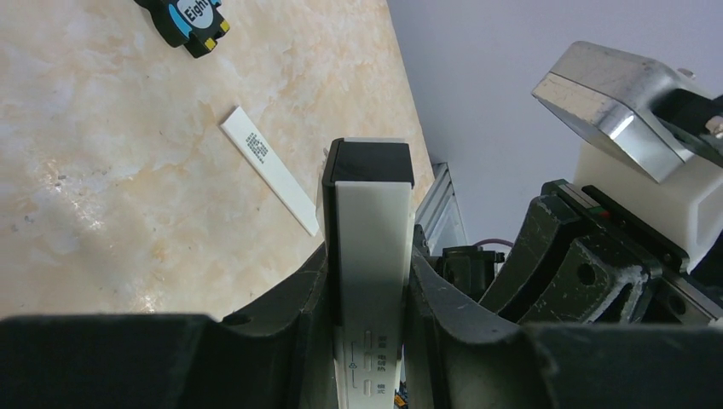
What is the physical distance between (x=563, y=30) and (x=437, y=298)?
0.630 metres

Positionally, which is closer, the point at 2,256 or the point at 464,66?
the point at 2,256

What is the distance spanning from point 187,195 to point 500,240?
0.683 meters

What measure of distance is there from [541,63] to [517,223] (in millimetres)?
334

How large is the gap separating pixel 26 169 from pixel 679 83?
287mm

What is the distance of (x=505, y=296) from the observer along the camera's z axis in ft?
0.539

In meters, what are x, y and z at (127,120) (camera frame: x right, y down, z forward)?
(-0.160, -0.056, 0.243)

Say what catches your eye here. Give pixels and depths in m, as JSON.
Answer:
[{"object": "remote control", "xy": [368, 230], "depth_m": 0.093}, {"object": "blue-and-black gadget", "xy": [187, 19], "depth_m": 0.266}]

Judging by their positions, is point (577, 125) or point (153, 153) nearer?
point (577, 125)

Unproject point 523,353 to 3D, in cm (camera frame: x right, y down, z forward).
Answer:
(1.5, 1.4, 3.5)

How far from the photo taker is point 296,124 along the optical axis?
1.275 feet

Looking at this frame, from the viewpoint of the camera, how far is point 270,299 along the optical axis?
3.47 inches

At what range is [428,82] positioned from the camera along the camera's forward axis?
2.285 feet

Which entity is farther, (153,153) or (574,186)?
(153,153)

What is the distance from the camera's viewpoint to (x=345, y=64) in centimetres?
48.0

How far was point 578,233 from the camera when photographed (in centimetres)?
14.5

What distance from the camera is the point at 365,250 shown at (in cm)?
9.6

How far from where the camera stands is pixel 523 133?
678 mm
